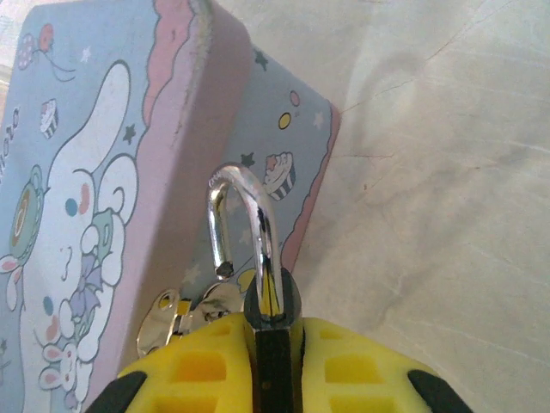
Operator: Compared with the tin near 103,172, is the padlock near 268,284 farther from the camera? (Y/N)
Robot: N.
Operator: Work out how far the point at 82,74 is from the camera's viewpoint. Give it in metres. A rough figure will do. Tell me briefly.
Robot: The depth of the point at 82,74 is 0.11 m.
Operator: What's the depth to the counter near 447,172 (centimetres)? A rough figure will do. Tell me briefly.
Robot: From where the picture was taken, the counter near 447,172 is about 11 cm away.
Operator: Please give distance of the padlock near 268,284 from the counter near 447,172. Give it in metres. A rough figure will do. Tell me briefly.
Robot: Measured point to point, the padlock near 268,284 and the counter near 447,172 are 0.08 m apart.
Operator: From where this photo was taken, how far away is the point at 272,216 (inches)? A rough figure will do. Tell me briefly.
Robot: The camera sees the point at 272,216 at a depth of 3 in.
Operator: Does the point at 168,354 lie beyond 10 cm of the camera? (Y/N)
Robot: N.
